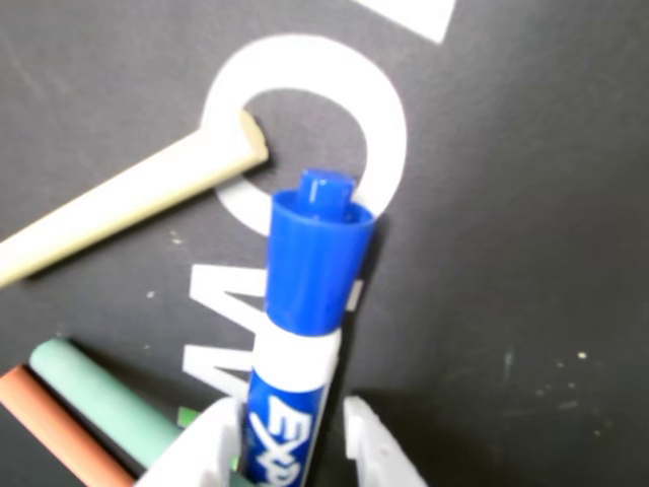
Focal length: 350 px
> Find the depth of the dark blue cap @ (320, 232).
Roughly 5.3 cm
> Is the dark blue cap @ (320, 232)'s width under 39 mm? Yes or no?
Yes
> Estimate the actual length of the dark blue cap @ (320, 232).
Roughly 2.8 cm
